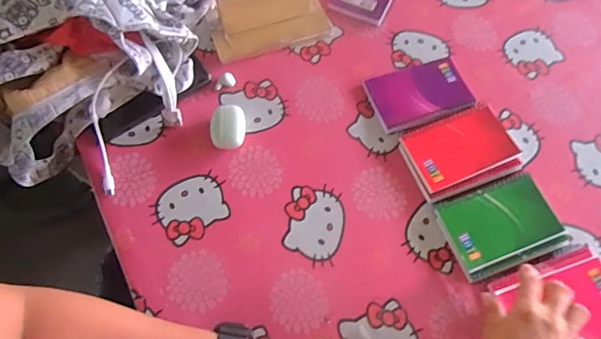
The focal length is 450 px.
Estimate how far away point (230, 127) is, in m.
0.555
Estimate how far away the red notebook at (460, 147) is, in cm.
56.9
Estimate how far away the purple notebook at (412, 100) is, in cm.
60.3
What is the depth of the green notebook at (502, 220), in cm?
53.4
